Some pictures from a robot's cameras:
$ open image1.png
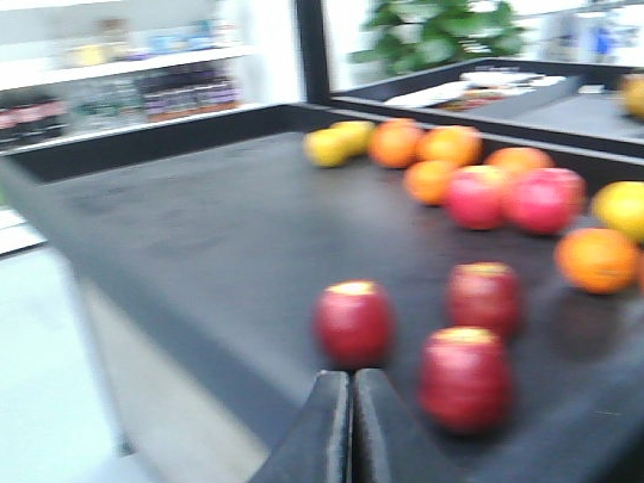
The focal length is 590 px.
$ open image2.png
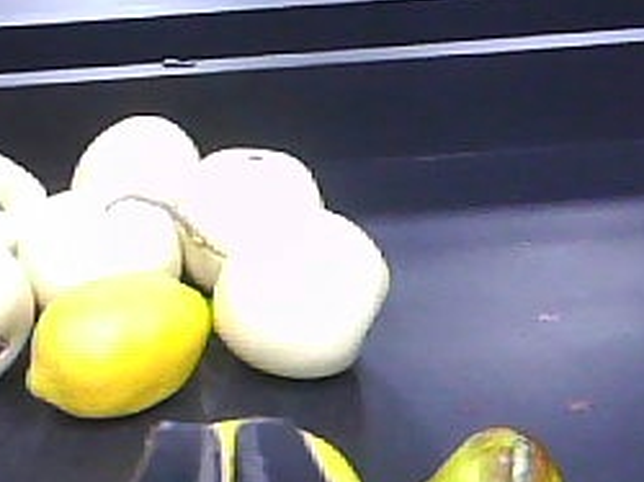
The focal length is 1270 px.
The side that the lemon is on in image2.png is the left.
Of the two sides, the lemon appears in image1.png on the right.
